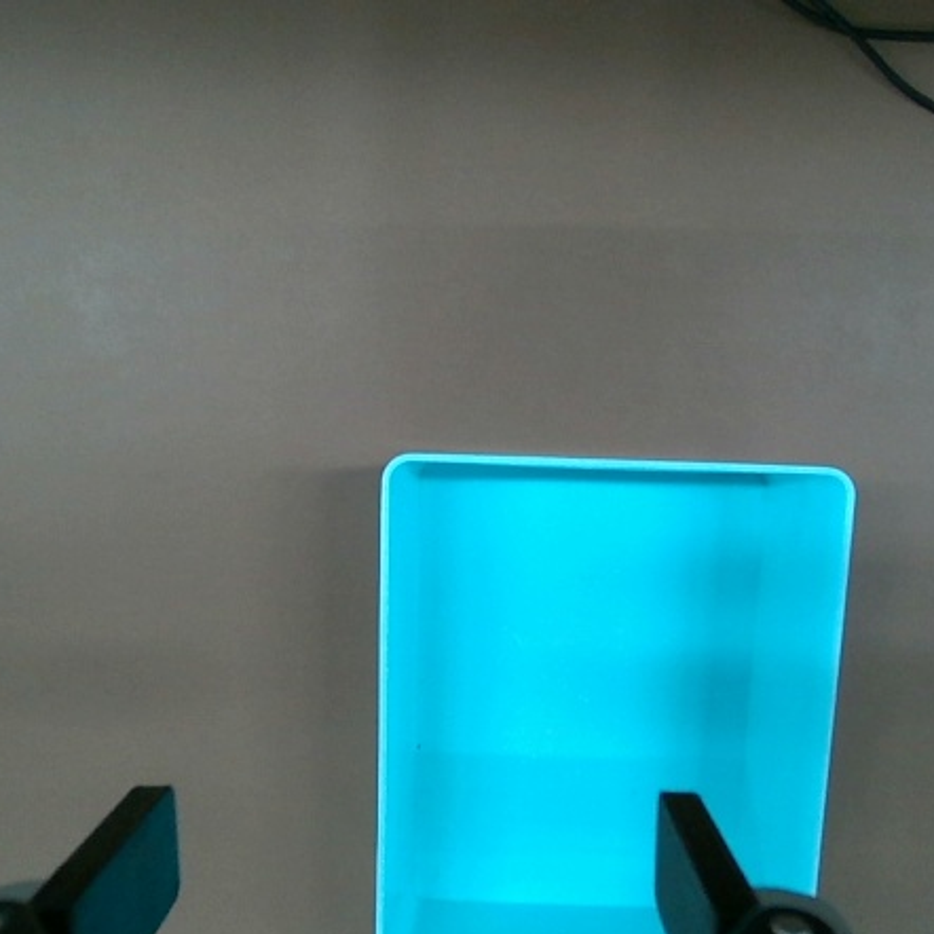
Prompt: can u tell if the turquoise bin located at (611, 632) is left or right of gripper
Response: Right.

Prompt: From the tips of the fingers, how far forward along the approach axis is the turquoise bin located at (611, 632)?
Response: 36 centimetres.

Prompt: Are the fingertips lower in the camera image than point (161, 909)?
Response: No.

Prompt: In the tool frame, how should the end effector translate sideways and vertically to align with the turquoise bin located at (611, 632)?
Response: Right by 10 centimetres, down by 6 centimetres.

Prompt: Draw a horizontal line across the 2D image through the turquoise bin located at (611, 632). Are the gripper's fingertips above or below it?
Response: Below.

